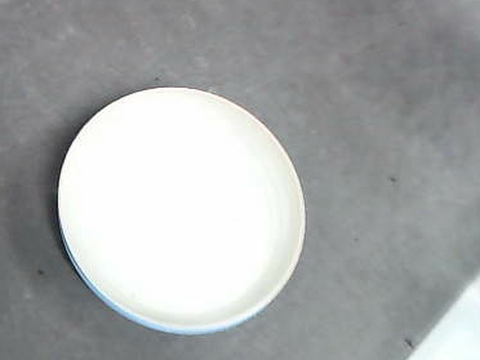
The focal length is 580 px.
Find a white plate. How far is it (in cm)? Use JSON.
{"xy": [183, 210], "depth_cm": 49.3}
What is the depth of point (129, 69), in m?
0.525
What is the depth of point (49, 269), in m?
0.453
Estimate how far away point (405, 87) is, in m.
0.622
